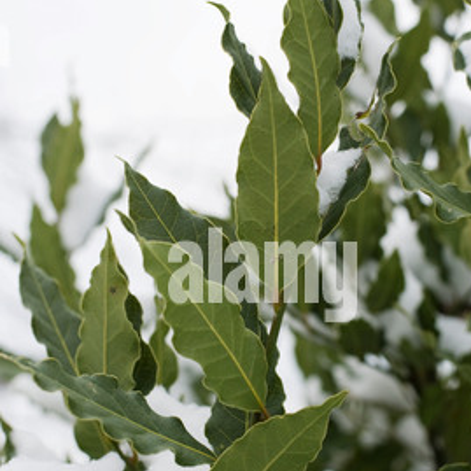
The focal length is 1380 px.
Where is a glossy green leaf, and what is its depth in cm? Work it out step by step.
Position in the image: (275, 179)
Opposite edges: (265, 63), (281, 284)
Apparent size = sqrt((281 - 265)^2 + (284 - 63)^2) = 222 px
True size: about 7.9 cm
Depth = focal length * true size / apparent size = 1380 * 7.9 / 222 = 49.1 cm
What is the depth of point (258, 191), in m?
0.496
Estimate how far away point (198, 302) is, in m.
0.468
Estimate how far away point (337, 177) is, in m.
0.528
